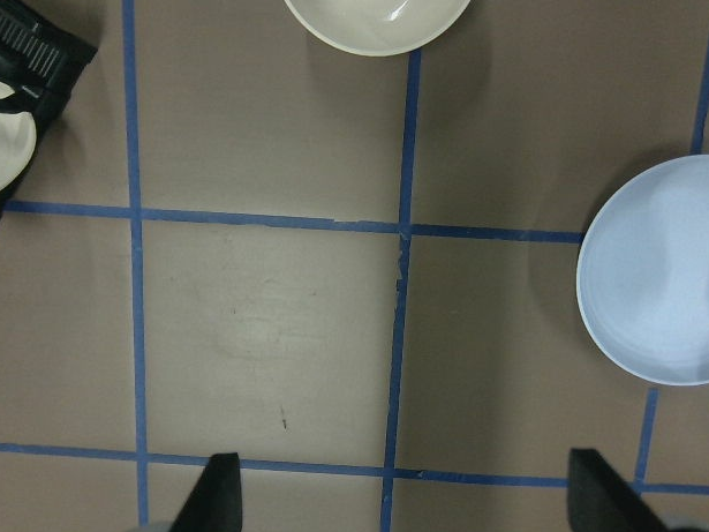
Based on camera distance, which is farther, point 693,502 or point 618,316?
point 693,502

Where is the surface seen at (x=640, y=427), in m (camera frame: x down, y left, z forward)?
(0.154, -0.272, 0.505)

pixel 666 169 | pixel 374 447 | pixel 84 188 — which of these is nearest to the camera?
pixel 666 169

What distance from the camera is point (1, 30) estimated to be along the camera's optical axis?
442mm

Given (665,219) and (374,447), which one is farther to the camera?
(374,447)

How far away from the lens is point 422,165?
0.465 meters

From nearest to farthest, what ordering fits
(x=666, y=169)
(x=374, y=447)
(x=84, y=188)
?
(x=666, y=169) < (x=84, y=188) < (x=374, y=447)

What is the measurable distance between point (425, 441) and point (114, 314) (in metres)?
0.317

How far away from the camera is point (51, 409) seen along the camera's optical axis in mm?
518

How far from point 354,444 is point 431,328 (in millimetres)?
137

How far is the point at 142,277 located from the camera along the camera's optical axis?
492 millimetres

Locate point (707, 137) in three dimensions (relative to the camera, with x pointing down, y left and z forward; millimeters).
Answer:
(-110, -303, 455)

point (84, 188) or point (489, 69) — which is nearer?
point (489, 69)

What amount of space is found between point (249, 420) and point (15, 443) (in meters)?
0.235

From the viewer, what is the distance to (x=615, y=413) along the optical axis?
19.82 inches

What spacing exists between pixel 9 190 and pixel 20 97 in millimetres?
83

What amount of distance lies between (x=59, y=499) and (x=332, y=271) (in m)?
0.362

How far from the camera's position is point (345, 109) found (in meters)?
0.459

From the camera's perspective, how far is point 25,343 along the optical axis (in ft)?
1.663

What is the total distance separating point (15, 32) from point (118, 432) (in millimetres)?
365

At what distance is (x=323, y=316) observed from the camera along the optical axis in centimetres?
49.3

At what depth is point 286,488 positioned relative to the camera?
52.5 cm

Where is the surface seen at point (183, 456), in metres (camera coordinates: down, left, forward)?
(0.186, 0.167, 0.523)
